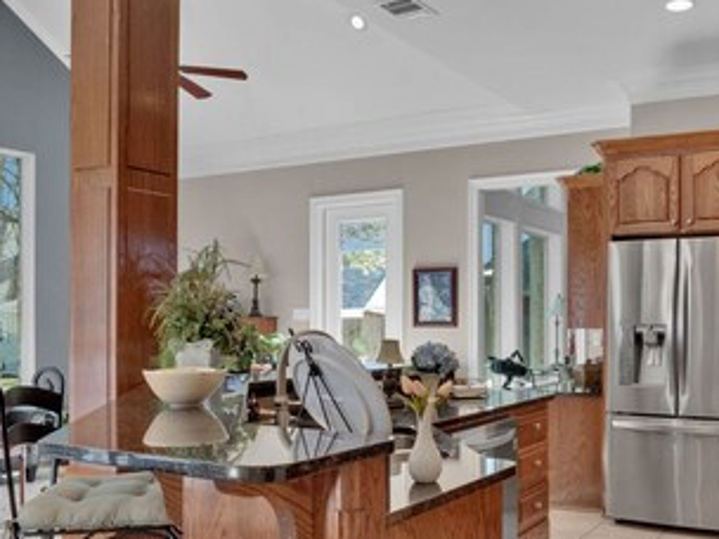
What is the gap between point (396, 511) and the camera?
5.55 feet

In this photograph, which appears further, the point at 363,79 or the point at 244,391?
the point at 363,79

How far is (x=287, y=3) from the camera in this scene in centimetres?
598

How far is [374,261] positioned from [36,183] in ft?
9.87

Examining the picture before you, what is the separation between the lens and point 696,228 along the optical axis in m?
4.71

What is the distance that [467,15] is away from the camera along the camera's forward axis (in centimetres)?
461

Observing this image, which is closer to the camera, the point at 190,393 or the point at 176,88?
the point at 190,393

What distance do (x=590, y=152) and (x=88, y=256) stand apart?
4.30m

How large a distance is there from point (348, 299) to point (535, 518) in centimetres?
399

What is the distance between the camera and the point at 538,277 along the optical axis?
26.8ft

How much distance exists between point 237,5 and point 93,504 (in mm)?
4739

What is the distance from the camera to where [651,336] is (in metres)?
4.72

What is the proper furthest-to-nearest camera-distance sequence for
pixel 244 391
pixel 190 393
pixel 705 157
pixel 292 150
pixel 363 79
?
pixel 292 150 > pixel 363 79 > pixel 705 157 > pixel 244 391 > pixel 190 393

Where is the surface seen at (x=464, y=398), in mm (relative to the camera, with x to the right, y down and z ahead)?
(528, 645, 3935)

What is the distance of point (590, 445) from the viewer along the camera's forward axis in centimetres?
527

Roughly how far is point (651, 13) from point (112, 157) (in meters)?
2.96

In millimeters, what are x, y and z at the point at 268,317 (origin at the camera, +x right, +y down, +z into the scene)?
(-845, 487, 8055)

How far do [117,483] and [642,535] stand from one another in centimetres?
336

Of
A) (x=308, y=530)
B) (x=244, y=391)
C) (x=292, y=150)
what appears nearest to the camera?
(x=308, y=530)

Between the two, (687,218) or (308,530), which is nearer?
(308,530)

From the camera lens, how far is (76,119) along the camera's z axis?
3232 millimetres

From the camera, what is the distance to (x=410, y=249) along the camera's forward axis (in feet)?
23.4

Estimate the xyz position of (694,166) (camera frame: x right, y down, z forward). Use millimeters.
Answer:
(2078, -648, 4755)
